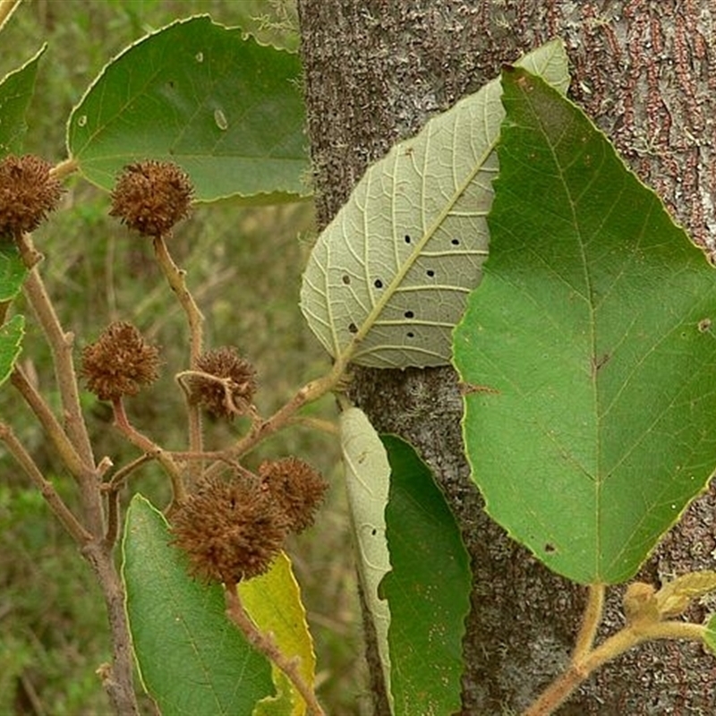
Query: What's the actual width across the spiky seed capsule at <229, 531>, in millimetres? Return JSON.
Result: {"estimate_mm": 21}
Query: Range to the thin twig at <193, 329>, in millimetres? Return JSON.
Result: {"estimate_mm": 398}
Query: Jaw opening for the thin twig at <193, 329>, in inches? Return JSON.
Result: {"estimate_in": 0.1}
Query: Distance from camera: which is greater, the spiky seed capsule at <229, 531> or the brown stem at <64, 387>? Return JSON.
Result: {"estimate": "brown stem"}
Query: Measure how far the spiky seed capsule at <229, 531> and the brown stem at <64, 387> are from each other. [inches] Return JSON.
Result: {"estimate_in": 3.3}
